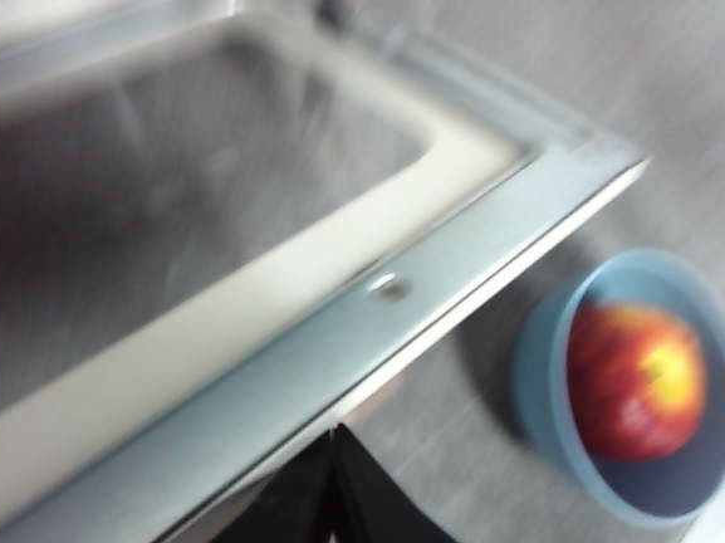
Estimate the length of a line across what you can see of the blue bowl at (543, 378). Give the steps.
True size ≈ 11.5 cm
Edge pixels: (618, 254), (618, 517)
Size in pixels = 517 - 254 = 263 px
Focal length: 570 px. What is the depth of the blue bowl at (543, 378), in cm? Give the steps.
Distance from the camera = focal length × true size / size in pixels = 570 × 11.5 / 263 = 24.9 cm
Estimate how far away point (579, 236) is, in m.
0.34
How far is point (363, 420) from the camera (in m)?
0.26
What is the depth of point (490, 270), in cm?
14.6
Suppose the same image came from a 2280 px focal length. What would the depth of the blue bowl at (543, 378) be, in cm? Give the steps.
Distance from the camera = focal length × true size / size in pixels = 2280 × 11.5 / 263 = 99.7 cm
